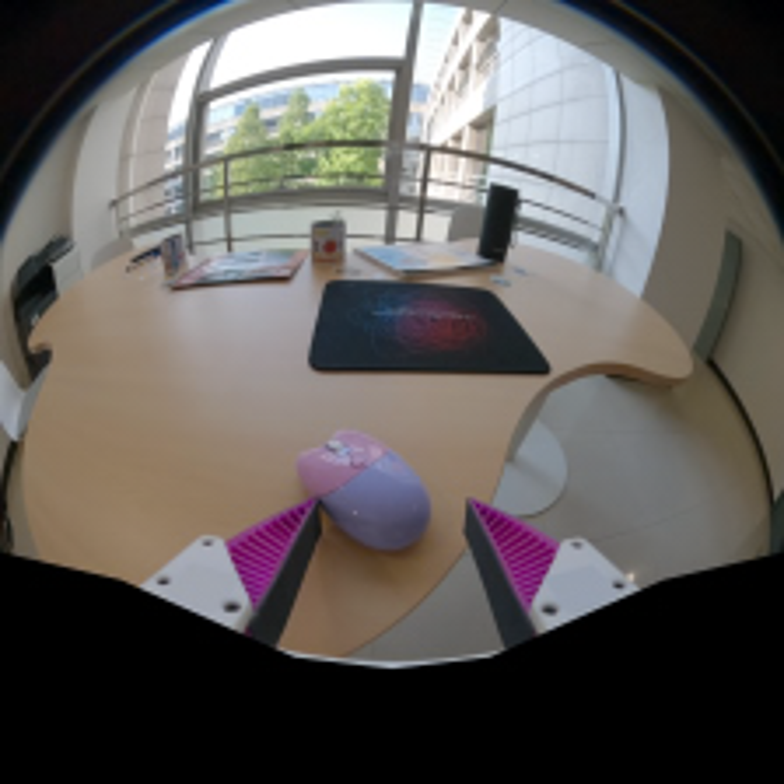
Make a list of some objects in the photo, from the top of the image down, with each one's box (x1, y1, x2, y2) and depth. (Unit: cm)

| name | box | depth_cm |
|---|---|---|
| black speaker | [480, 186, 518, 262] | 64.2 |
| small can | [312, 220, 346, 262] | 52.2 |
| small can | [161, 234, 186, 280] | 56.1 |
| magazine | [357, 242, 497, 276] | 63.1 |
| magazine | [172, 248, 308, 290] | 54.7 |
| black mouse pad | [308, 280, 550, 374] | 38.8 |
| pink and purple mouse | [298, 430, 430, 550] | 16.9 |

